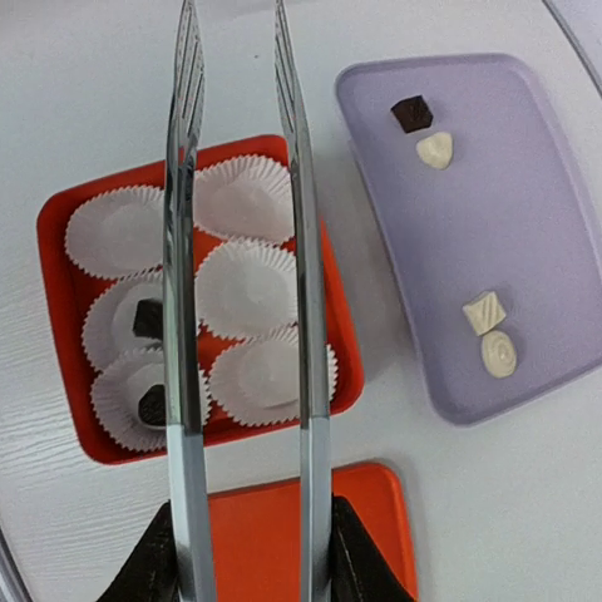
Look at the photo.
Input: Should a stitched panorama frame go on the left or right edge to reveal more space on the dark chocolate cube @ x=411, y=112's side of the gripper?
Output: Right
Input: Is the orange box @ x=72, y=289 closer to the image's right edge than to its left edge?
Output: No
